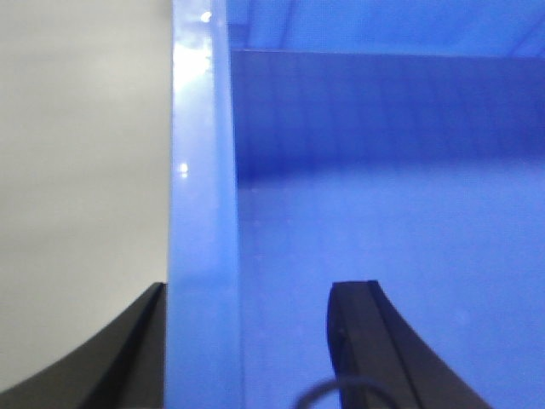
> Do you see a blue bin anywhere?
yes
